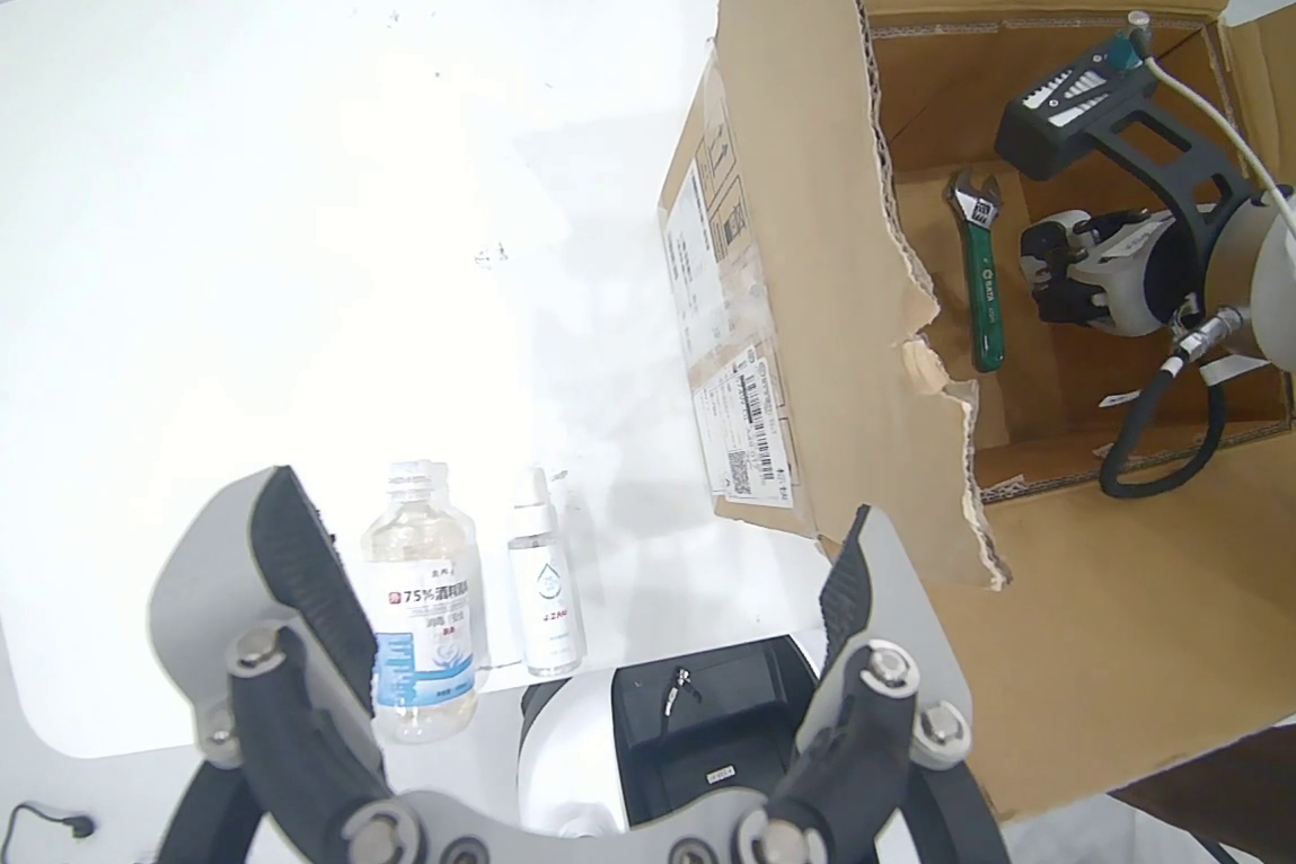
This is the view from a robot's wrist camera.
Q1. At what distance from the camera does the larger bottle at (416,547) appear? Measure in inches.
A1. 13

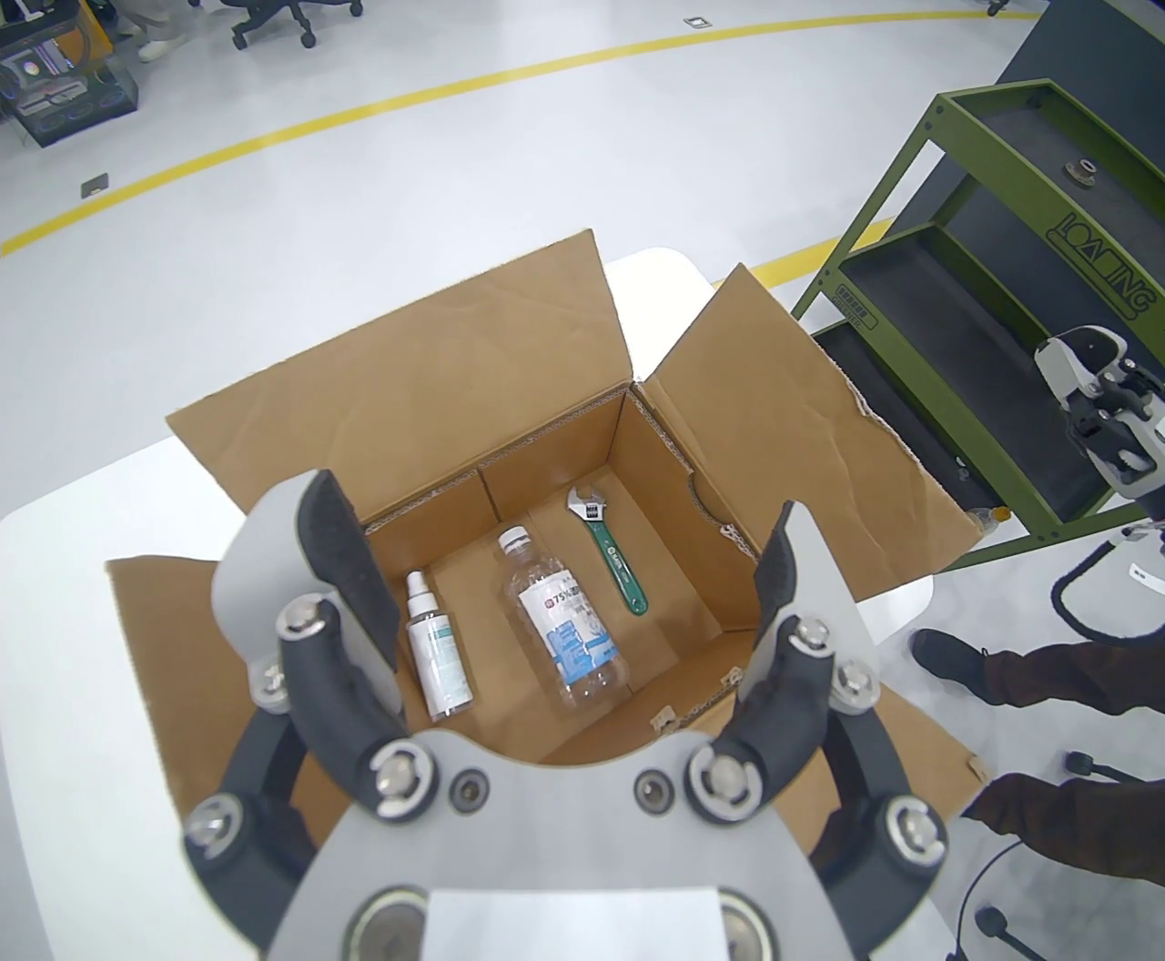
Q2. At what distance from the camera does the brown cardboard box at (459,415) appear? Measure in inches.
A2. 11

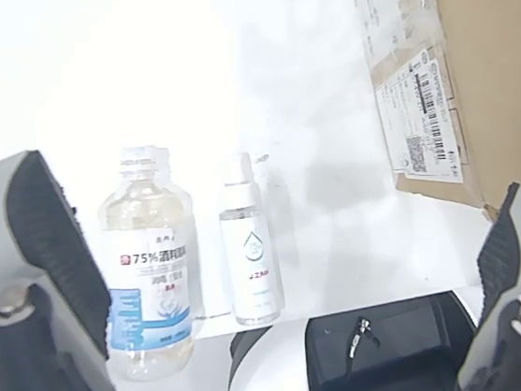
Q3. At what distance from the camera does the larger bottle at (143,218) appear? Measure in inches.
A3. 13

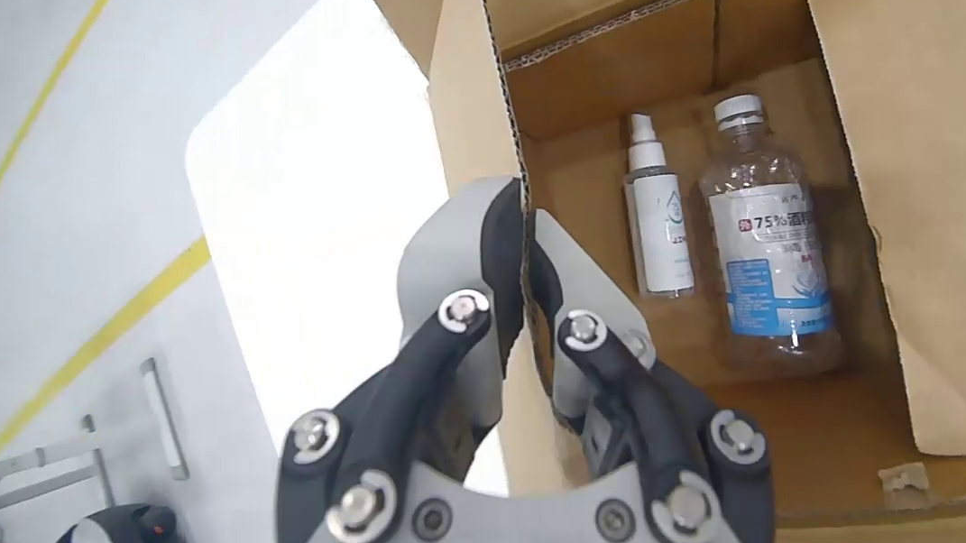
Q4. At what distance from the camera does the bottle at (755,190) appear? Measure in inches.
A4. 10

